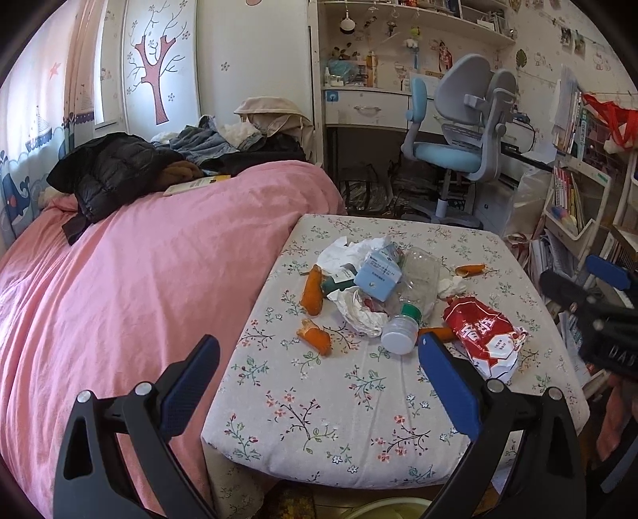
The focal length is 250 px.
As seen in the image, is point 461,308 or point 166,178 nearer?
point 461,308

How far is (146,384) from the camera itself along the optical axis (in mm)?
64

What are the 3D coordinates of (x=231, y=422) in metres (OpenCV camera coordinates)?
(-0.088, 0.156, 0.200)

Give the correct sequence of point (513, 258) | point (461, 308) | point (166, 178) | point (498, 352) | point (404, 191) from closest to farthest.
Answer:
point (498, 352) < point (461, 308) < point (513, 258) < point (166, 178) < point (404, 191)

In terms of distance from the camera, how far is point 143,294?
283mm

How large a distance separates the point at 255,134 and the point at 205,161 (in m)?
0.22

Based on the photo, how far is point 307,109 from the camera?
3.265 feet

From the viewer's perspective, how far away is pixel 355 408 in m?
0.22

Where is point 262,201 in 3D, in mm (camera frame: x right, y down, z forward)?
(-127, -149, 531)

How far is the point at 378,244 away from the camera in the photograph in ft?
1.10

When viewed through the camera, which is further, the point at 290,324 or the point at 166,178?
the point at 166,178

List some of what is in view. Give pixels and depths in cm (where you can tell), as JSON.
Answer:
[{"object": "blue desk chair", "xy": [459, 148], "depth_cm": 75.5}, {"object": "clear plastic bottle", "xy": [415, 296]}, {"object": "pink bed", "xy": [120, 300], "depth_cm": 26.8}, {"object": "orange peel", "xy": [312, 290], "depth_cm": 33.8}, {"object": "worktop", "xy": [359, 439], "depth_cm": 19.0}, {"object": "pale blue carton", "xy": [377, 276], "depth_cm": 27.7}]

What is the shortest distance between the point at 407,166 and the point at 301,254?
1.40 m

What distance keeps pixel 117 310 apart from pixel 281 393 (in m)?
0.25

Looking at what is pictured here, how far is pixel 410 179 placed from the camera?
1.47 m

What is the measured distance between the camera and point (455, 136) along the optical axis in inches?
28.86

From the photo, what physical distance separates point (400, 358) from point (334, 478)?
0.16 metres

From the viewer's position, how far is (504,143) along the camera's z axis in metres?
0.93
